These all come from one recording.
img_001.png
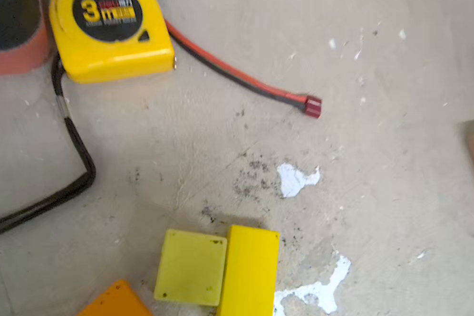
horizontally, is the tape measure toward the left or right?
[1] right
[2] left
2

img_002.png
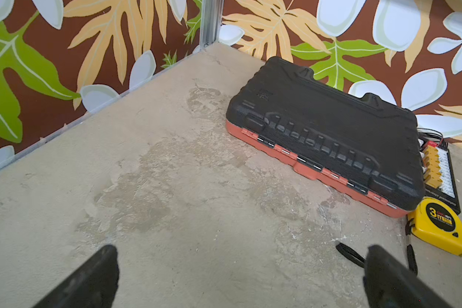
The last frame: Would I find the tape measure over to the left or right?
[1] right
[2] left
1

